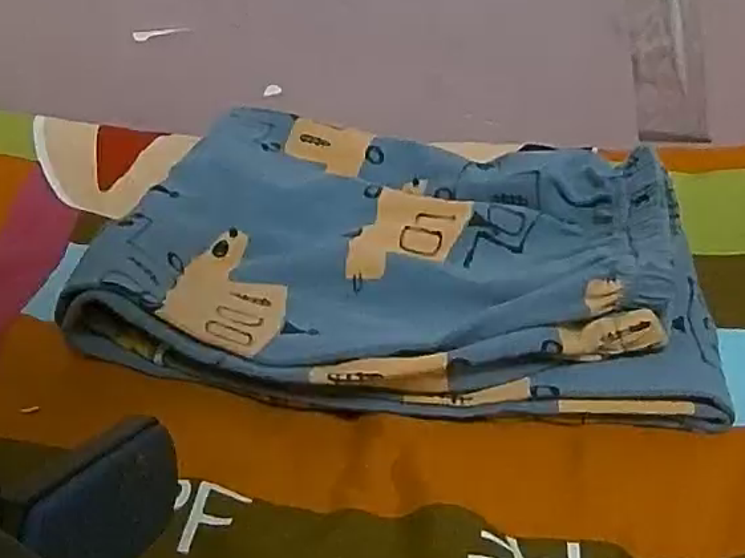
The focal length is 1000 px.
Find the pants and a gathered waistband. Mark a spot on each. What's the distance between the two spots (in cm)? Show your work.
Pants: pixel (404, 280), depth: about 35.5 cm
Gathered waistband: pixel (652, 227), depth: about 37.3 cm
Gap across the image: about 9.3 cm
Depth gap = 37.3 - 35.5 = 1.8 cm
Total distance = sqrt(gap across the image^2 + depth gap^2) = sqrt(9.3^2 + 1.8^2) = 9.5 cm
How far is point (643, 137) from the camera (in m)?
0.609
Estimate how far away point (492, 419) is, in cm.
32.3
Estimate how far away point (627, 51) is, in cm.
59.0
